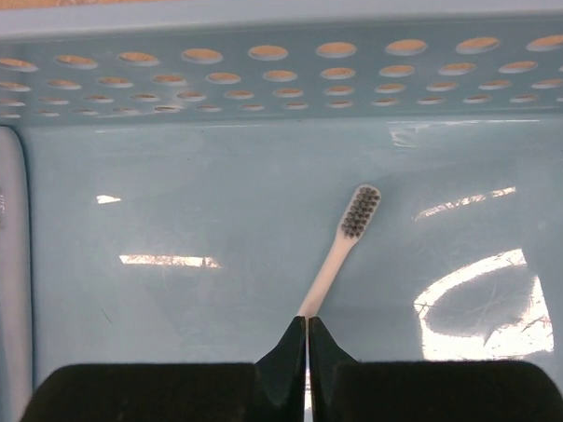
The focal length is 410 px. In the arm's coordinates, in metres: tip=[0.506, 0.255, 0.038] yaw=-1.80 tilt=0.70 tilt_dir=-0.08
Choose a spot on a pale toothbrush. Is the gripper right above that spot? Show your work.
Pale toothbrush: pixel (339, 250)
Going straight down, the gripper lands at: (312, 310)
Offset right in the image ≈ 0.011 m
Offset up in the image ≈ 0.025 m
Image right, in the arm's axes = (cos(yaw), sin(yaw)) = (cos(-1.80), sin(-1.80)) = (-0.227, -0.974)
Image up, in the arm's axes = (-sin(yaw), cos(yaw)) = (0.974, -0.227)
Move = offset right · image right + offset up · image up = 0.011 · (-0.227, -0.974) + 0.025 · (0.974, -0.227) = (0.022, -0.016) m
Target = tip + move = (0.506, 0.255) + (0.022, -0.016) = (0.528, 0.239) m
Length of the move = √(0.022² + (-0.016)²) = 0.027 m
Lined up (within 0.02 m)? 0.027 ≥ 0.02, so no
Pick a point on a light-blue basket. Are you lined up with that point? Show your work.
Light-blue basket: pixel (192, 59)
Going straight down, the gripper lands at: (312, 310)
Offset right in the image ≈ -0.018 m
Offset up in the image ≈ 0.075 m
Image right, in the arm's axes = (cos(yaw), sin(yaw)) = (cos(-1.80), sin(-1.80)) = (-0.227, -0.974)
Image up, in the arm's axes = (-sin(yaw), cos(yaw)) = (0.974, -0.227)
Move = offset right · image right + offset up · image up = -0.018 · (-0.227, -0.974) + 0.075 · (0.974, -0.227) = (0.077, 0.001) m
Target = tip + move = (0.506, 0.255) + (0.077, 0.001) = (0.583, 0.256) m
Length of the move = √(0.077² + 0.001²) = 0.077 m
Lined up (within 0.02 m)? 0.077 ≥ 0.02, so no
